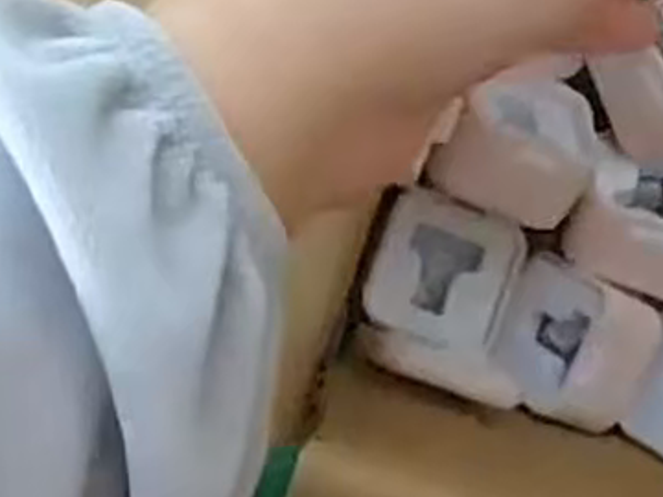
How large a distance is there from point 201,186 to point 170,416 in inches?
1.34

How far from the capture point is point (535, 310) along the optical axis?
0.504 metres

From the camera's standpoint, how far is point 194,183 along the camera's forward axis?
0.625ft

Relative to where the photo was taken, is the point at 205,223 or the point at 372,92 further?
the point at 372,92

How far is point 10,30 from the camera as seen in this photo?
0.187 m

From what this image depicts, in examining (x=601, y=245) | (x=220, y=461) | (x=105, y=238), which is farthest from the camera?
(x=601, y=245)

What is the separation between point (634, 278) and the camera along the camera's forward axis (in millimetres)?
482

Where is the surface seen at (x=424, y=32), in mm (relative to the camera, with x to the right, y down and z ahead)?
(15, -35, 208)

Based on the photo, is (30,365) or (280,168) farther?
(280,168)

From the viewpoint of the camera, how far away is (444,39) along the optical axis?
211mm

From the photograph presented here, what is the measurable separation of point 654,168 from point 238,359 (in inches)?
13.02

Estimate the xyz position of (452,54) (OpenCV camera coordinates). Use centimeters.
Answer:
(2.0, -3.2, 21.3)

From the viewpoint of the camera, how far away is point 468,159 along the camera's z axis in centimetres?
44.8

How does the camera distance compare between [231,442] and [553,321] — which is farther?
[553,321]

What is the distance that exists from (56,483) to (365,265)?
29.9cm

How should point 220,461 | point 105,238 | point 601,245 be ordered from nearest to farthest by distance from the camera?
point 105,238 < point 220,461 < point 601,245

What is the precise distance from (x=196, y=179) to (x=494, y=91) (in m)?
0.292

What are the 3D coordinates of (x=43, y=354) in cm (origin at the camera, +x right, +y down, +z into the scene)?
(-4.0, 1.5, 18.2)

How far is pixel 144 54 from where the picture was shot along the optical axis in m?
0.192

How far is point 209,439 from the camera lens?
194 mm

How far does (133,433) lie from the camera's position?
0.185 m
